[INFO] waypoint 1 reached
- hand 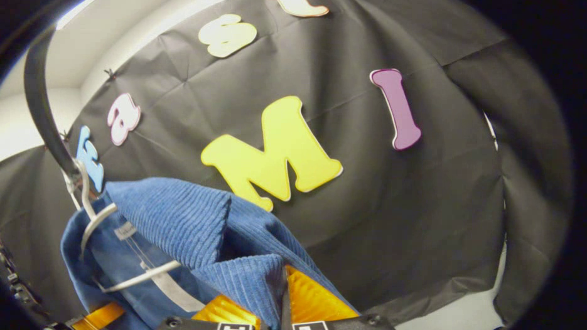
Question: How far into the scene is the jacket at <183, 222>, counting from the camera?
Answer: 10.5 cm

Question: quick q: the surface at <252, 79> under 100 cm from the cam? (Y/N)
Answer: Y

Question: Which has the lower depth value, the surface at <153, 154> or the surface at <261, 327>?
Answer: the surface at <261, 327>

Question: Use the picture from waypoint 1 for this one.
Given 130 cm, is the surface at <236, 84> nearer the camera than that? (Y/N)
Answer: Y

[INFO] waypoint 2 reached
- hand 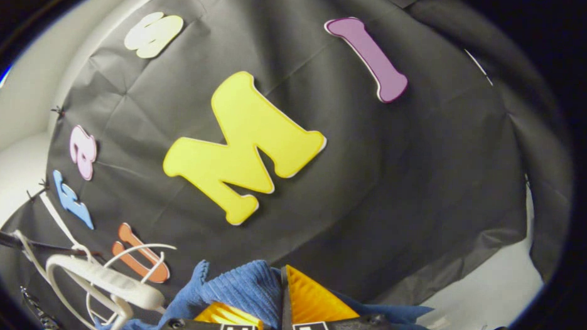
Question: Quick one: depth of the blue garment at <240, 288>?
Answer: 8.8 cm

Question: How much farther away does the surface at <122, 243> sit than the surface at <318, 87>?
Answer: 6.4 cm

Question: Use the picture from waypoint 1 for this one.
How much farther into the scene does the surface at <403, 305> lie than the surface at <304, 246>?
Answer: 9.7 cm

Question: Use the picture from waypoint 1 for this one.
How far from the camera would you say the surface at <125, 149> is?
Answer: 56.4 cm

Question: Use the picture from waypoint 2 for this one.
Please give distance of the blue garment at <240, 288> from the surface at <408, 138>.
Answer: 53.8 cm

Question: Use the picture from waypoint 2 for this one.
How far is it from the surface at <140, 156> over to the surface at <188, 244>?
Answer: 32.9 cm

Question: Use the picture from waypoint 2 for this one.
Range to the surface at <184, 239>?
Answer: 49.3 cm

